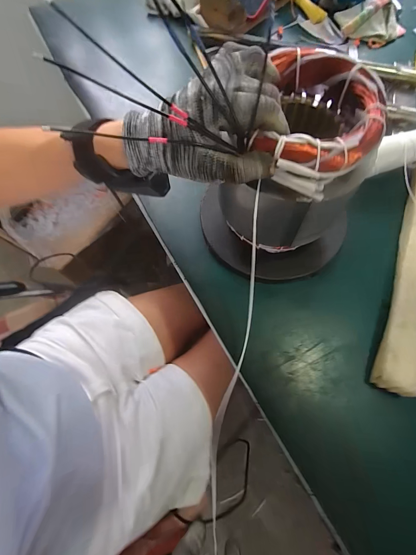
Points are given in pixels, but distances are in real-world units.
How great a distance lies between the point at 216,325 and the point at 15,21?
1.811 meters

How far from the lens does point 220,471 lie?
0.826 m

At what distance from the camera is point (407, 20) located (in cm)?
54.0

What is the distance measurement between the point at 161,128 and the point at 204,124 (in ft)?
0.117

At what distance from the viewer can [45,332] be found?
0.498 m

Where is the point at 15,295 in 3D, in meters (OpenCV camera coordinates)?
(-0.342, 0.032, 0.520)

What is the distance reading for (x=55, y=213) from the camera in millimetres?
985

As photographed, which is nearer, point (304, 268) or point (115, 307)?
point (304, 268)

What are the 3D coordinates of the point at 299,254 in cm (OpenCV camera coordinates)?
(11.8, -3.0, 33.6)

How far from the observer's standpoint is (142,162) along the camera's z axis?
236 millimetres

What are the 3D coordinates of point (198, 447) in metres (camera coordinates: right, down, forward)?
(-0.011, 0.260, 0.421)

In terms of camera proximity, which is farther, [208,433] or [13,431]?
[208,433]

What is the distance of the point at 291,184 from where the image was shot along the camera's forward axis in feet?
0.708

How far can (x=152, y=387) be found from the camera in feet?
1.529

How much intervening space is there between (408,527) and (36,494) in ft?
1.550

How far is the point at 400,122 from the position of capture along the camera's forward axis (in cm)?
39.1

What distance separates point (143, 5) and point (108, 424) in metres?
0.783

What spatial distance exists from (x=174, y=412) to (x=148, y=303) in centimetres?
20.9

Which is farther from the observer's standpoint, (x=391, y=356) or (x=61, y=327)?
(x=61, y=327)

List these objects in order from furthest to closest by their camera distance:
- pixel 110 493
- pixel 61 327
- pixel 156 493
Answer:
pixel 61 327 > pixel 156 493 > pixel 110 493

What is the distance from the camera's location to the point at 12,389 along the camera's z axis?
1.070 ft

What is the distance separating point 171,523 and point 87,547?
16.4cm

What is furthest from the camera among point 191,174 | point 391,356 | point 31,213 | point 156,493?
point 31,213
